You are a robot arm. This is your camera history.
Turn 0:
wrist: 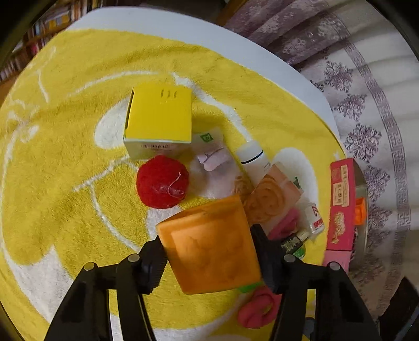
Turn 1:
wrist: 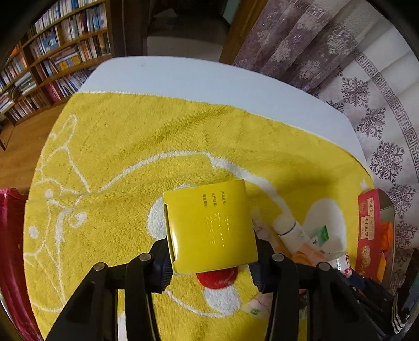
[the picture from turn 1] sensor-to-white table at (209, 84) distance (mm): 261
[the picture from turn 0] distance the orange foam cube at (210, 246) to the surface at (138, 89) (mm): 113
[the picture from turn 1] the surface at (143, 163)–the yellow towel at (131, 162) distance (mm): 16
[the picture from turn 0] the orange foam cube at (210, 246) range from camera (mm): 86
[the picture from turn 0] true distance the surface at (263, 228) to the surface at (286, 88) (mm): 301
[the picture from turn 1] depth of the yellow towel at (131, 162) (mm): 178
